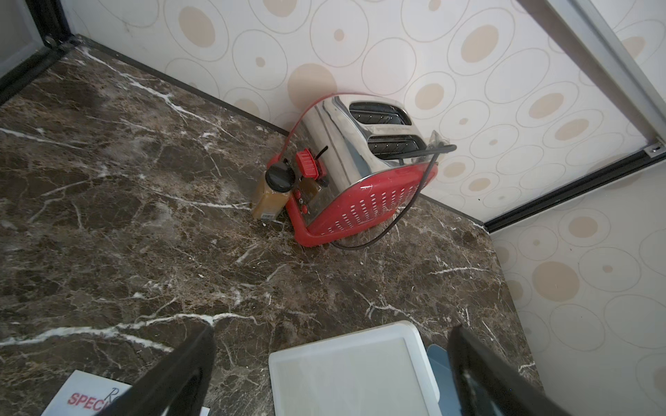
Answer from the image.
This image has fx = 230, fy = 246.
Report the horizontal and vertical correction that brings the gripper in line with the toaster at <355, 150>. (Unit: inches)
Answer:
Before approaching the toaster, the arm must first move 1.4 inches right and 0.3 inches up.
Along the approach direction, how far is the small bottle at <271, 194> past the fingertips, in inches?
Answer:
Ignoring sideways offset, the small bottle at <271, 194> is ahead of the fingertips along the gripper's axis by 9.9 inches.
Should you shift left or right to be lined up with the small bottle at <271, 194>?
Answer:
From the hand's current position, the small bottle at <271, 194> is to the left.
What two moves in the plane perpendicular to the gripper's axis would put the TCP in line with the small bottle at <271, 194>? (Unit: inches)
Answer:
Aligning the claw with the small bottle at <271, 194> in the end effector's frame takes 3.4 inches left and 2.0 inches down.
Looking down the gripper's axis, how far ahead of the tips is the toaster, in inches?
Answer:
The toaster lies ahead of the gripper tips, along the gripper axis, by 10.1 inches.
